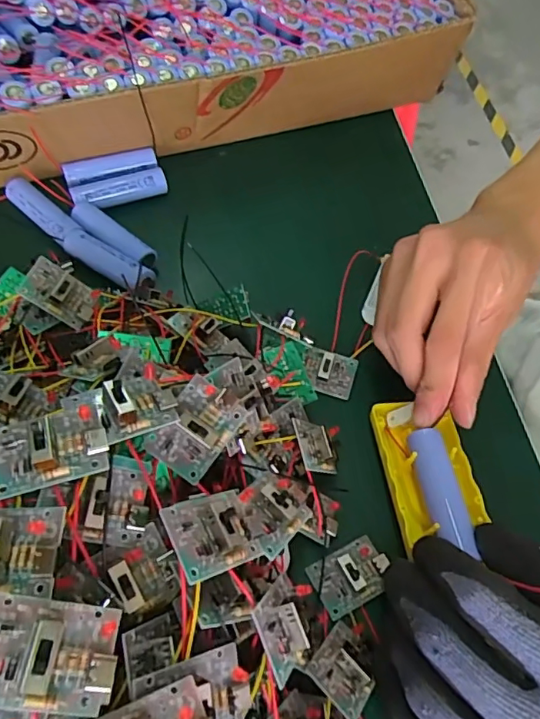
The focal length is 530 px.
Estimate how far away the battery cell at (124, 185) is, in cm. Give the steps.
Opposite edges: (73, 201), (166, 179)
Actual size ≈ 6.6 cm
Size in pixels = √((166 - 73)² + (201 - 179)²) = 96 px
Distance from the camera = focal length × actual size / size in pixels = 530 × 6.6 / 96 = 36.4 cm
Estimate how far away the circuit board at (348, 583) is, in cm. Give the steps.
Opposite edges: (319, 597), (387, 557)
Actual size ≈ 3.7 cm
Size in pixels = √((387 - 319)² + (597 - 557)²) = 79 px
Distance from the camera = focal length × actual size / size in pixels = 530 × 3.7 / 79 = 24.8 cm
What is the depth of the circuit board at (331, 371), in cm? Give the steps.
Opposite edges: (304, 361), (355, 376)
Actual size ≈ 3.1 cm
Size in pixels = √((355 - 304)² + (376 - 361)²) = 53 px
Distance from the camera = focal length × actual size / size in pixels = 530 × 3.1 / 53 = 31.0 cm
